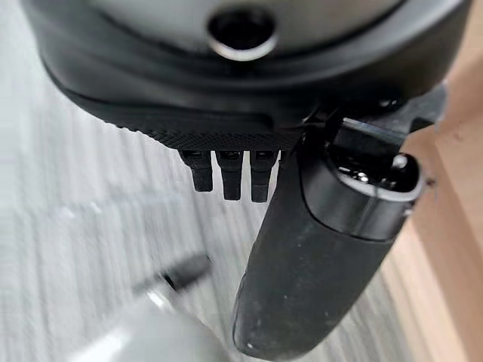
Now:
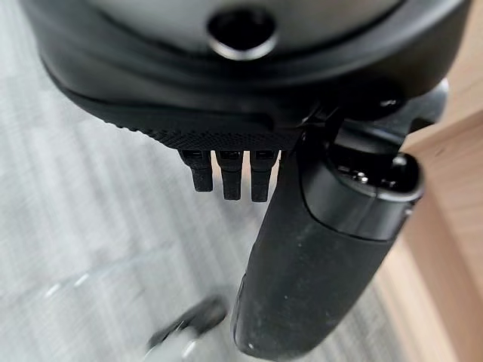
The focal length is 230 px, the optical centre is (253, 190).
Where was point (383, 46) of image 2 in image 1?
on the gripper
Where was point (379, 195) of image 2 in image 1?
on the gripper
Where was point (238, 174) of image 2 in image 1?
on the gripper
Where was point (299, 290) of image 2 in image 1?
on the gripper
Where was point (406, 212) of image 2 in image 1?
on the gripper
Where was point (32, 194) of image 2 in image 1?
[66, 125]
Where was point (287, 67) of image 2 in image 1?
on the gripper
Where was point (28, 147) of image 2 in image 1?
hidden
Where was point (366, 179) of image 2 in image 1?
on the gripper
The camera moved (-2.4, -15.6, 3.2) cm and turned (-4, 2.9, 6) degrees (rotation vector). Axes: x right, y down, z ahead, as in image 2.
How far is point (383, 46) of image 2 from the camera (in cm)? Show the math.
Same point in image 1: it moves with the camera, so can't triangulate
Depth by eye ≈ 4.2 cm
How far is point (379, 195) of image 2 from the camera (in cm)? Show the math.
Same point in image 1: it moves with the camera, so can't triangulate
Depth by eye ≈ 5.6 cm
